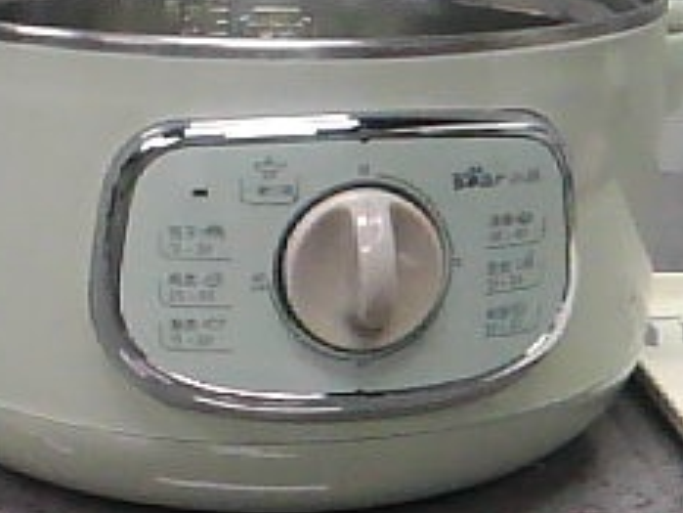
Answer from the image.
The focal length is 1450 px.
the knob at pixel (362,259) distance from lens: 13 inches
